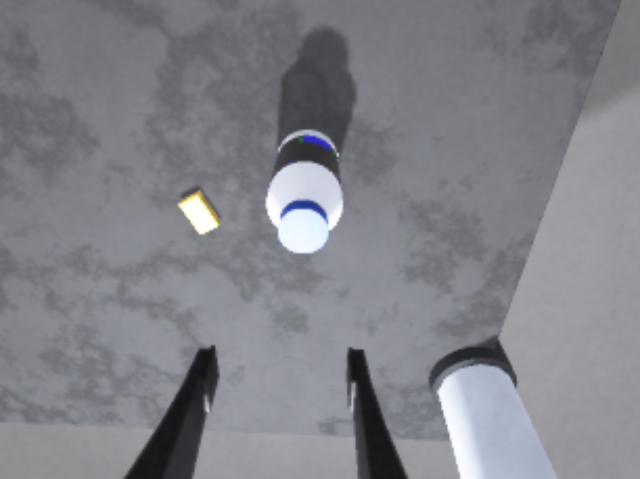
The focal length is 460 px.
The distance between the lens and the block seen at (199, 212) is 388 mm.
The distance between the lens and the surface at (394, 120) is 363 mm.
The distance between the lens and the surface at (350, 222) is 406 mm.
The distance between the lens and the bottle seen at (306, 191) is 282 mm.
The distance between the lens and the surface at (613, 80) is 1025 mm.
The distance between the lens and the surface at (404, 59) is 342 mm.
